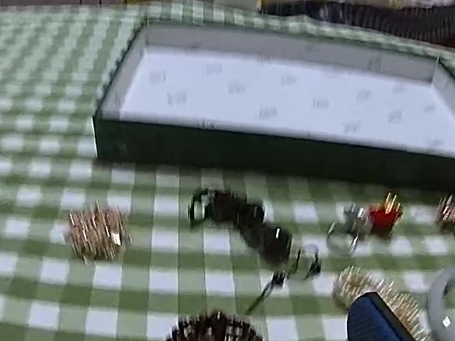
- If this image were displayed mirrored, would the gold brooch show up on the right or left half?
- Right
- Pushing the gold brooch from its right side in the image, would it travel toward the middle or the edge of the photo?
- The edge
